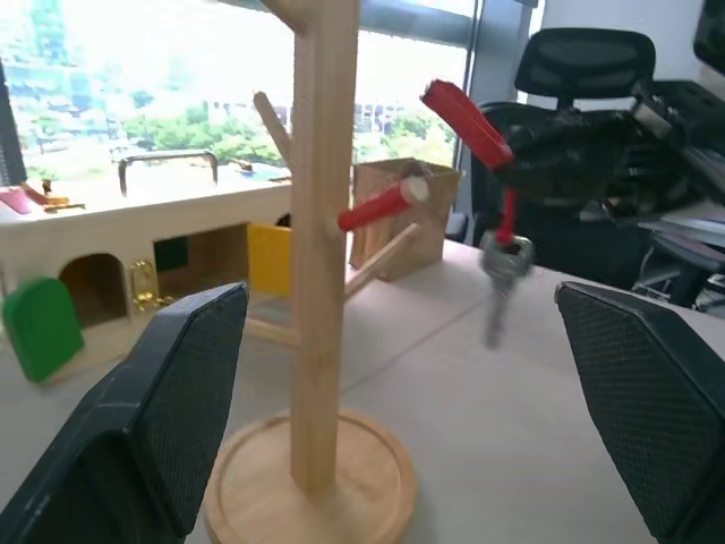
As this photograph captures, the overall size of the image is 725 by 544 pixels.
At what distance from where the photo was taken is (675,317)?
7.2cm

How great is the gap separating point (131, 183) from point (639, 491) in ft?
1.456

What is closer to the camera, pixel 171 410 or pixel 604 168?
pixel 171 410

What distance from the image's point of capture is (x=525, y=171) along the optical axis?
20.0 cm

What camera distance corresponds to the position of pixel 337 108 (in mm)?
181

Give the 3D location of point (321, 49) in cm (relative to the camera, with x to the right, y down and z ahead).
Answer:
(-1.6, -8.6, 16.9)

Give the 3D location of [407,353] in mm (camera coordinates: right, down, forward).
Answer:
(43, 77, 436)

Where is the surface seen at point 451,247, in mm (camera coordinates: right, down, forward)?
(149, -44, 756)

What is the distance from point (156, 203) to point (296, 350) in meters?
0.221

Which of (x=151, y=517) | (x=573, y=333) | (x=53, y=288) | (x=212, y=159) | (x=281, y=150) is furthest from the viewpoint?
(x=212, y=159)

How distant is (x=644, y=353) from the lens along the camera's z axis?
0.229 ft

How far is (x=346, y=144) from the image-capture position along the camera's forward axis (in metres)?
0.188

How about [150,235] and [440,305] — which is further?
[440,305]

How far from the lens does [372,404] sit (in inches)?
13.98

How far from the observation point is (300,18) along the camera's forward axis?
0.168m

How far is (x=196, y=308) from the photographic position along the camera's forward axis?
0.256 feet

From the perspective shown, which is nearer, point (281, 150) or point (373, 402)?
point (281, 150)

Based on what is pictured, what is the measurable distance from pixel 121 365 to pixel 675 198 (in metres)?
0.250

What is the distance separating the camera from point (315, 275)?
0.661 ft

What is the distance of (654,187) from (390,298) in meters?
0.365

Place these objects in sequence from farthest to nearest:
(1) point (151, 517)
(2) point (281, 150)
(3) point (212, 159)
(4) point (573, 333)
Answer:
1. (3) point (212, 159)
2. (2) point (281, 150)
3. (4) point (573, 333)
4. (1) point (151, 517)

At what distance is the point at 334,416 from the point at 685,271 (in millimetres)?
1078

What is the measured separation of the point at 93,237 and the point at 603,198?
344mm
